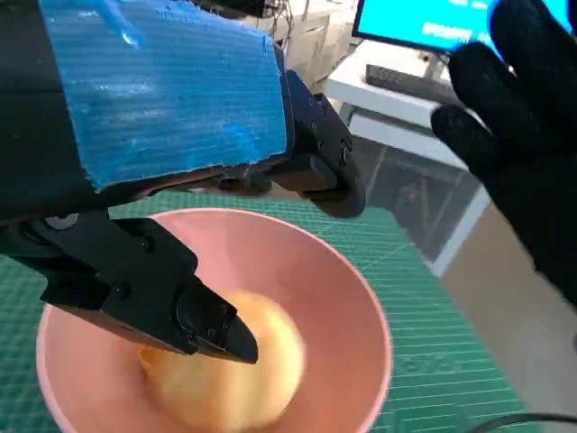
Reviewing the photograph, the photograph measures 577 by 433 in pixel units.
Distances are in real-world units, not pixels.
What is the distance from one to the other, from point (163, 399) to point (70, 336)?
0.06 metres

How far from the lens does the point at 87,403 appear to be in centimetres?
17.1

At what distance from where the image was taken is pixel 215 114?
6.6cm

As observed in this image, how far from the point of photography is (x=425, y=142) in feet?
3.46

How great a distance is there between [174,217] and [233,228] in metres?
0.05

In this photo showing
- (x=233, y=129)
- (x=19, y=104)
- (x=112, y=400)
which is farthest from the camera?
(x=112, y=400)

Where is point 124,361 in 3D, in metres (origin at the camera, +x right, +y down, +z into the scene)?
(-0.099, 0.087, 0.213)

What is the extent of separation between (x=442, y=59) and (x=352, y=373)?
4.007 feet

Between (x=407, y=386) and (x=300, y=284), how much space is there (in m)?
0.13

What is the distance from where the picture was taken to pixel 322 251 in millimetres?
291

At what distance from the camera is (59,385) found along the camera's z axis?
0.16m

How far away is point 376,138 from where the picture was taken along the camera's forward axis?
3.549ft

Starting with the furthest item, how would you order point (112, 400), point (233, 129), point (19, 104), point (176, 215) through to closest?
point (176, 215) → point (112, 400) → point (233, 129) → point (19, 104)

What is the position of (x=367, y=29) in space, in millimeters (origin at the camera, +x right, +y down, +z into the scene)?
(255, -603, 1119)

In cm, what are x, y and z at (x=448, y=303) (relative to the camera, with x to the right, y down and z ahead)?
(18.4, 9.7, 40.2)

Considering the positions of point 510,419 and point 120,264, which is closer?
point 120,264

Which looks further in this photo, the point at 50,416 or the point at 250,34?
the point at 50,416

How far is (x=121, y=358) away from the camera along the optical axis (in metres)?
0.21

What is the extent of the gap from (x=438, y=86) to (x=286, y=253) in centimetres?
107.1

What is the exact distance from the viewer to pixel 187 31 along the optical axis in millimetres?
60

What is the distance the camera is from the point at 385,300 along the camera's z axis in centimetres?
38.3

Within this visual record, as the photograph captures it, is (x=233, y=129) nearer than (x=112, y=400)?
Yes

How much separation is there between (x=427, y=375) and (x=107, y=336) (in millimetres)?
264
